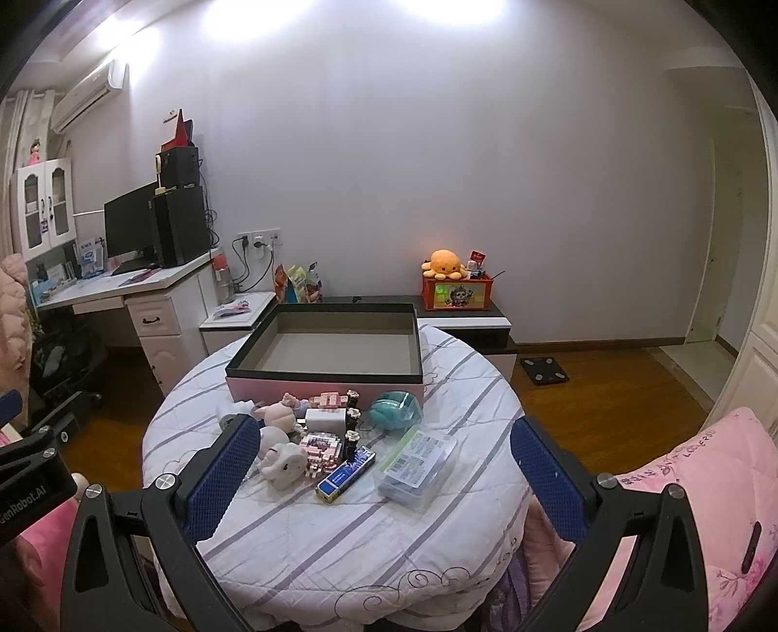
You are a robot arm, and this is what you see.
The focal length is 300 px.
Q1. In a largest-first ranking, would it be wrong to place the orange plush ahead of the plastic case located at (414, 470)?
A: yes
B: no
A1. B

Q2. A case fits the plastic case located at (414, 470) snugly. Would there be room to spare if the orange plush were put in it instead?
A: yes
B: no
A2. B

